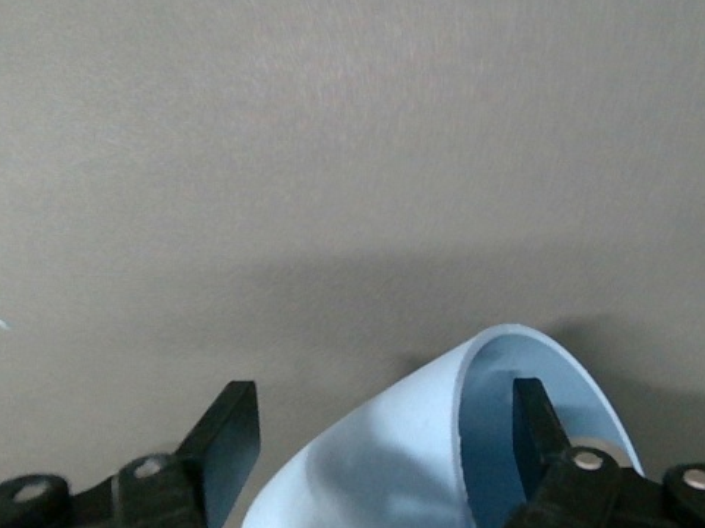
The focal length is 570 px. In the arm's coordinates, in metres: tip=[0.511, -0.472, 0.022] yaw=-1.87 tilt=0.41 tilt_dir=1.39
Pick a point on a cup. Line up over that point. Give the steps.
Cup: pixel (390, 471)
Where the gripper would land: (386, 426)
Error right in the picture ≈ 0.022 m
Error up in the picture ≈ 0.014 m (measured in the arm's xy plane; from this camera angle, the point appears below the landing spot)
Picture right, in the arm's axes = (cos(yaw), sin(yaw)) = (cos(-1.87), sin(-1.87)) = (-0.295, -0.956)
Picture up, in the arm's axes = (-sin(yaw), cos(yaw)) = (0.956, -0.295)
Move = error right × picture right + error up × picture up = 0.022 × (-0.295, -0.956) + 0.014 × (0.956, -0.295) = (0.007, -0.025) m
Target = tip + move = (0.511, -0.472) + (0.007, -0.025) = (0.518, -0.497) m
Distance to move = √(0.007² + (-0.025)²) = 0.026 m
Lined up before the move (within 0.02 m)? 0.026 ≥ 0.02, so no
